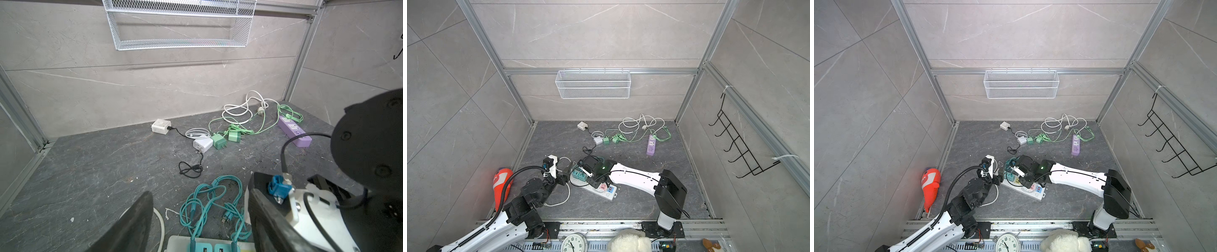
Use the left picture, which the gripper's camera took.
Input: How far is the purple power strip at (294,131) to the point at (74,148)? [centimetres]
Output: ~79.8cm
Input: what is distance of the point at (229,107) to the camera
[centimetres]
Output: ~74.5cm
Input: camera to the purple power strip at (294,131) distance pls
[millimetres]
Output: ~544mm
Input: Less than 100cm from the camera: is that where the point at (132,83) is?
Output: yes
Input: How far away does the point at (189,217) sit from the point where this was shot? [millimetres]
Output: ~320mm
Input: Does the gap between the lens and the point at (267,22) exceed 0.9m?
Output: no
